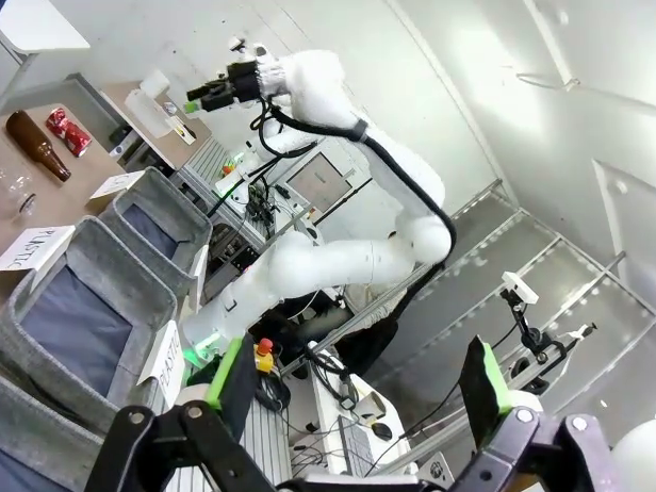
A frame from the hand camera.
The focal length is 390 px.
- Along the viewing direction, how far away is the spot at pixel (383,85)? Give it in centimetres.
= 357.7
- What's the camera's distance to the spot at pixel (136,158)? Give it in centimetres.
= 257.5
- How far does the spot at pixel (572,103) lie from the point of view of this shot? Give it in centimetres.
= 204.2
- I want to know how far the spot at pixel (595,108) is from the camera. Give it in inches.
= 72.0
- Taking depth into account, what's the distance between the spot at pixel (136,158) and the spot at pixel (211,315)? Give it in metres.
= 2.145
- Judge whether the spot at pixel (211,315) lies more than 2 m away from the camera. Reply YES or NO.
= NO
